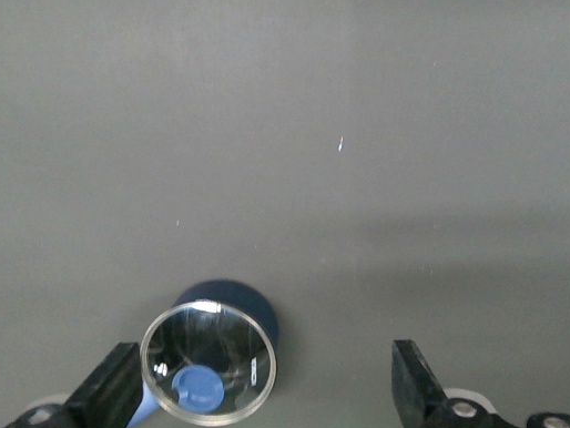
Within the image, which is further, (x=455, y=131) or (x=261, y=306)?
(x=261, y=306)

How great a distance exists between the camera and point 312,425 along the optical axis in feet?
2.12

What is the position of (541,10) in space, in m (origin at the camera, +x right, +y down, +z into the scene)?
(0.300, -0.238, 0.487)

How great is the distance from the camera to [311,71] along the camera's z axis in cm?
52.3

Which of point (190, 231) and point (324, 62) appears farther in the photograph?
point (190, 231)

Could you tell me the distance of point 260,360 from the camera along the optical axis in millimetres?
528

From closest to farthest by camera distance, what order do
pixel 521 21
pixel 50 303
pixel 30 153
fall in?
pixel 521 21 < pixel 30 153 < pixel 50 303

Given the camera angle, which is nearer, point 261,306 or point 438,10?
point 438,10

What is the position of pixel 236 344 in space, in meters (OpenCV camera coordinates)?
(-0.058, 0.158, 0.526)

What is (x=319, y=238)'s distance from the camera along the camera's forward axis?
575 mm

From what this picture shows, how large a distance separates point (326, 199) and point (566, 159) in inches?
12.01

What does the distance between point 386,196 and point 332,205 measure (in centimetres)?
7.1

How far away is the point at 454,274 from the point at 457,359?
0.13m

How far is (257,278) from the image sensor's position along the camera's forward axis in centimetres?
59.5

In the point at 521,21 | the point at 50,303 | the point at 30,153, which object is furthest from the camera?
the point at 50,303

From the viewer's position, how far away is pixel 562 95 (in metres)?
0.51

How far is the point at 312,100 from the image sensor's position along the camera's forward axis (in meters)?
0.53

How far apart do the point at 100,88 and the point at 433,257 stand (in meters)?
0.48

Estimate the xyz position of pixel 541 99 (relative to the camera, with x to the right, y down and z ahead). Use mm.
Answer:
(314, -140, 511)

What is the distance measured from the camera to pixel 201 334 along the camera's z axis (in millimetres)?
526

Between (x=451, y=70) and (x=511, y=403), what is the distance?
1.566 ft

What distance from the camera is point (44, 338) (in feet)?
2.10

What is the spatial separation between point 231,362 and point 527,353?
41.1 cm
